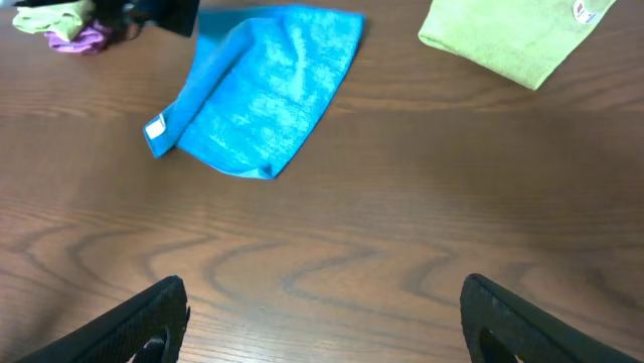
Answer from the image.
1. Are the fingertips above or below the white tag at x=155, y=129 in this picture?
below
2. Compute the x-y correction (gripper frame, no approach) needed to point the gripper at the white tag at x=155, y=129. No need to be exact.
left 23 cm and down 5 cm
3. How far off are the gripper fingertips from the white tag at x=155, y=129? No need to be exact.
44 cm
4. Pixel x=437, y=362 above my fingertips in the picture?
no
